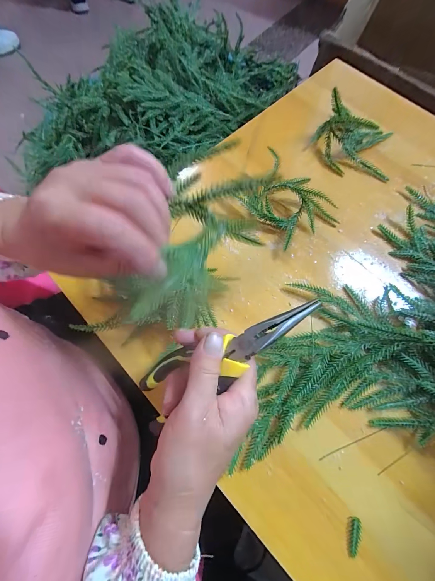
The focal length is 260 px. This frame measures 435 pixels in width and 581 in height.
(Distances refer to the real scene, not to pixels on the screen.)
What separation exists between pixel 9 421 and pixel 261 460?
0.22 m

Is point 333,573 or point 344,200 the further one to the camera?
point 344,200

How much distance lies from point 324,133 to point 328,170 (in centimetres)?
6.0

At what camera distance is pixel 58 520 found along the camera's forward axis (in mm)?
158

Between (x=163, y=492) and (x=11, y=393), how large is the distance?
125 millimetres

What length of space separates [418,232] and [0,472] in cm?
46.5

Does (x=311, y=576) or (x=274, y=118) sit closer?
(x=311, y=576)

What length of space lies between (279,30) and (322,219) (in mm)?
1536

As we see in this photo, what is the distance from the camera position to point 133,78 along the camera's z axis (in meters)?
0.54

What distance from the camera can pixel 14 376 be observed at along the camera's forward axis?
0.19m

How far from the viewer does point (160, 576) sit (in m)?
0.15

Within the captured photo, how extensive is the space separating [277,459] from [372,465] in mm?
93

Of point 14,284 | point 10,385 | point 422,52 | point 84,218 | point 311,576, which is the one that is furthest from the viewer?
point 422,52

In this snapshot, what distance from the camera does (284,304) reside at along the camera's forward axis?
0.32m

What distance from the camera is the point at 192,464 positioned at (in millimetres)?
156

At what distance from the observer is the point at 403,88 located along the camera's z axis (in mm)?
433

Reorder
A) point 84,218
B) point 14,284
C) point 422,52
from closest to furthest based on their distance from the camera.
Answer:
1. point 84,218
2. point 14,284
3. point 422,52

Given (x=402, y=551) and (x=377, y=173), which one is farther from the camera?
(x=377, y=173)

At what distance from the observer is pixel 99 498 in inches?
8.31

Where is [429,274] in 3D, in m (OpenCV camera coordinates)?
(0.255, -0.019, 0.314)

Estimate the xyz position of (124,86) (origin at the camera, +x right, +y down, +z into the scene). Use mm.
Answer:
(-188, -413, 531)

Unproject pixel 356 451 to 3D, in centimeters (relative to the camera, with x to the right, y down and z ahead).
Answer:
(14.1, 16.3, 26.5)

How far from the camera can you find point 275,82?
685 mm
